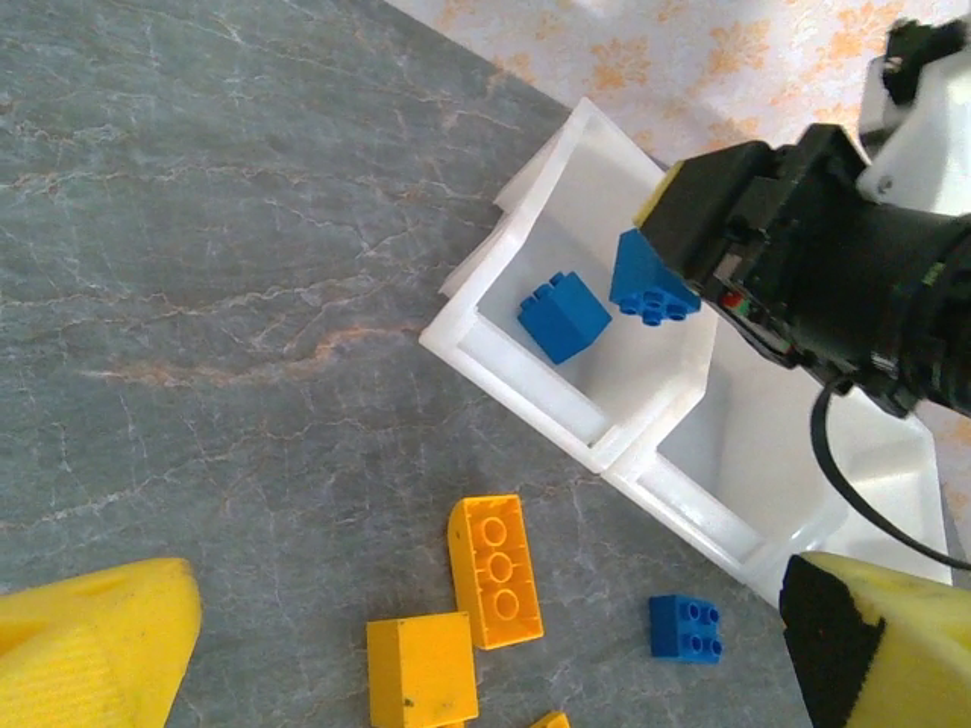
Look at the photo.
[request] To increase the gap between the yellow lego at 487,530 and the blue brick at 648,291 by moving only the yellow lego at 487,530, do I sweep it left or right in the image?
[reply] left
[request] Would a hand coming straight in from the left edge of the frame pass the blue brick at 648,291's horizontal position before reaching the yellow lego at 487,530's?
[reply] no
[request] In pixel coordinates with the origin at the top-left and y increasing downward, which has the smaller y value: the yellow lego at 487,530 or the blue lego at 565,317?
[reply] the blue lego
